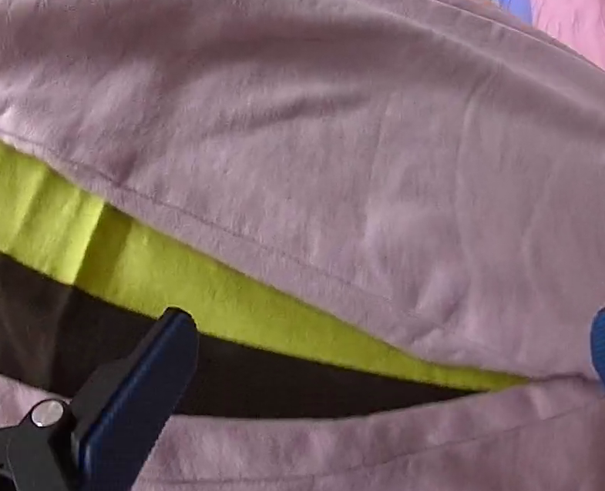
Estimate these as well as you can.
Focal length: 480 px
is the spot at [226, 442] further away than 7 cm from cam
(Y/N)
=> Y
Looking at this photo, what's the depth of the spot at [144, 66]?
=> about 19.0 cm
Tell me whether the spot at [260, 371] is closer to the camera than the spot at [234, 18]. (Y/N)
=> Y
I'd like to know how much farther the spot at [533, 344] is than the spot at [18, 27] from where the camera is.
=> about 3.3 cm
What's the depth to the spot at [152, 232]?
=> about 17.4 cm
dist the spot at [152, 232] to the spot at [144, 66]?
=> about 7.4 cm
